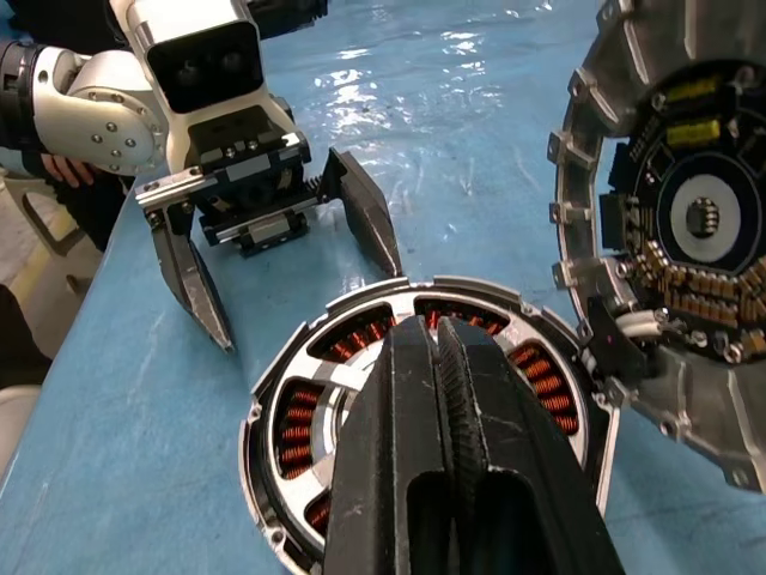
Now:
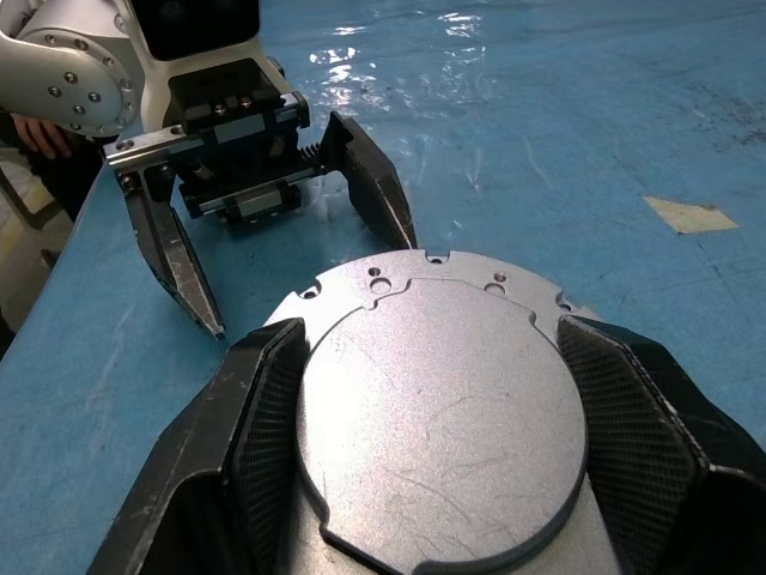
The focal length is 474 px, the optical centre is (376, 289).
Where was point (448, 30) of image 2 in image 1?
[445, 49]
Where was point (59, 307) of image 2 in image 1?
[99, 317]
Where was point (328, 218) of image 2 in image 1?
[334, 227]
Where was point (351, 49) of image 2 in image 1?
[353, 72]
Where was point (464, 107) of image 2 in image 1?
[459, 120]
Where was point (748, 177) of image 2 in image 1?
hidden
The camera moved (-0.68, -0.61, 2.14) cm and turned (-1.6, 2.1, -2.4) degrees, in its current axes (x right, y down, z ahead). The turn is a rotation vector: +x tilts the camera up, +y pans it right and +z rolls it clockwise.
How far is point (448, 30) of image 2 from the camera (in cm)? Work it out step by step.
Match in image 1: (445, 49)
Lens distortion: small
Corrected for the turn = (445, 49) rotated by (1.6, -2.1, 2.4) degrees = (439, 36)
Disparity in x = 439 − 448 = -9 px, too small to triangulate
Depth by eye ≈ 40.7 cm
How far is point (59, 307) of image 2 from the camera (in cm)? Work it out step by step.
Match in image 1: (99, 317)
Lens distortion: small
Corrected for the turn = (99, 317) rotated by (1.6, -2.1, 2.4) degrees = (75, 292)
Disparity in x = 75 − 59 = 16 px
Pixels from centre = 75 − 376 = -301 px
Depth = (focal length × move right − pixels from centre × move ahead) / disparity = (474 × (-0.68) − (-301) × 2.14) / 16 = (-322.32 − (-644.14)) / 16 = 321.82 / 16 = 20.1 cm
